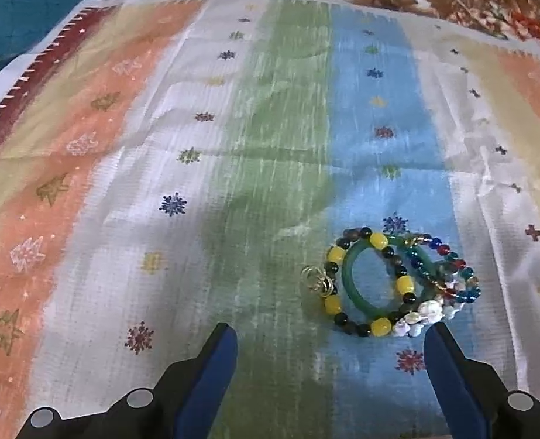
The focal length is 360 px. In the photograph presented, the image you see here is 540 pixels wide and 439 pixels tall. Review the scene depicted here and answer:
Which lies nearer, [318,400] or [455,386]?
[455,386]

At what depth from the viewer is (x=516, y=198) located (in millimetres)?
303

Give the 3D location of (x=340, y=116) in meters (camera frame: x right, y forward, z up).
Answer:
(0.073, 0.369, 0.111)

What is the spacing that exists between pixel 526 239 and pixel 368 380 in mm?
208

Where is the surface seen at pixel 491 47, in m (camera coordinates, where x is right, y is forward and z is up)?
(0.396, 0.524, 0.335)

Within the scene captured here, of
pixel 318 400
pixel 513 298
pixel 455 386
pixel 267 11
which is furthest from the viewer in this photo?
pixel 267 11

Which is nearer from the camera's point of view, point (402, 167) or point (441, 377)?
point (441, 377)

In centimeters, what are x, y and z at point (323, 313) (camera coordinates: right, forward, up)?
(3.7, 24.6, -6.6)

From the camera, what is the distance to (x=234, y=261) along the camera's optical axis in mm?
268

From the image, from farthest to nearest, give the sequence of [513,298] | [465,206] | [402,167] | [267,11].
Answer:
[267,11], [402,167], [465,206], [513,298]

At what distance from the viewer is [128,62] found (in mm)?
430

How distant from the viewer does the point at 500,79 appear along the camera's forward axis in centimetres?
45.0

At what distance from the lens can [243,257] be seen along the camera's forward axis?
270 millimetres

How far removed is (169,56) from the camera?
43.3 cm

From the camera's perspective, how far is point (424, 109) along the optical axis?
1.257 ft

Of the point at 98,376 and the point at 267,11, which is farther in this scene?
the point at 267,11

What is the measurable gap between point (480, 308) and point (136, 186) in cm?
30.9

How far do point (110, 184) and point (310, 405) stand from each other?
24.9 cm

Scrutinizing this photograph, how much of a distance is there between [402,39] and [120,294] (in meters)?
0.52

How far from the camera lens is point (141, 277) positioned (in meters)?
0.25

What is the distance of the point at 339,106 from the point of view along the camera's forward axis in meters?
0.38

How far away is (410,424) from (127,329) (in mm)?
204

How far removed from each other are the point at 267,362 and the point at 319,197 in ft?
0.49
